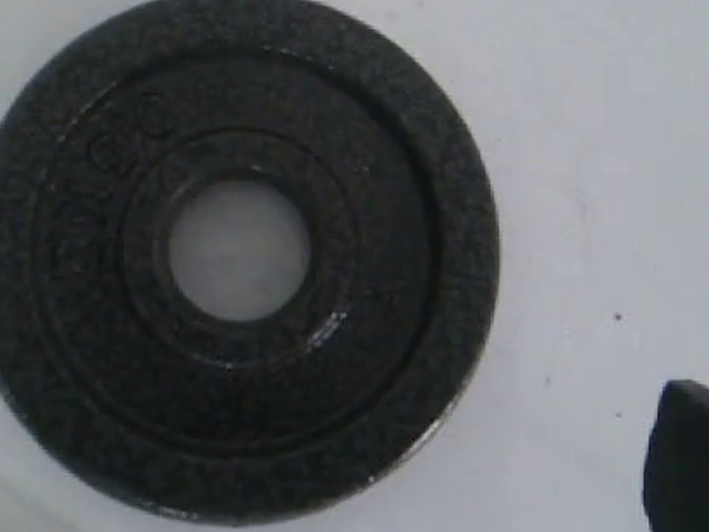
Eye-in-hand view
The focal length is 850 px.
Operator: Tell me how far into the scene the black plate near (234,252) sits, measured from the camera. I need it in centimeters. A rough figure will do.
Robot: 15 cm.
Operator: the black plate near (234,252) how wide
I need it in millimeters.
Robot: 90 mm.
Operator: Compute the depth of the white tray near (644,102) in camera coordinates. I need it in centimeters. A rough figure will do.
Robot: 17 cm.
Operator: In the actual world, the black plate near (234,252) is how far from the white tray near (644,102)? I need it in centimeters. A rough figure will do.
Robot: 9 cm.
